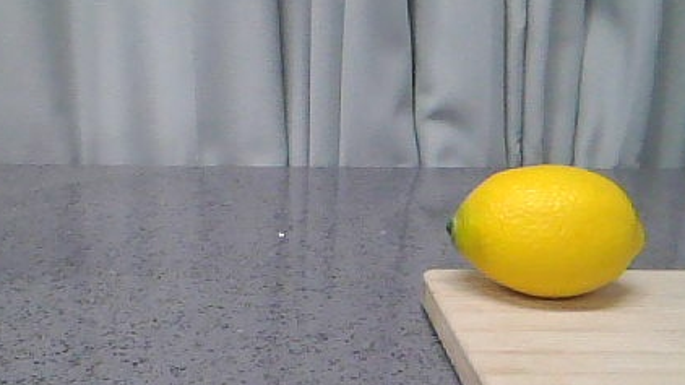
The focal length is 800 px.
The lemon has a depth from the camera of 36.6 centimetres.
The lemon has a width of 6.4 centimetres.
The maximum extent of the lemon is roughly 9.1 centimetres.
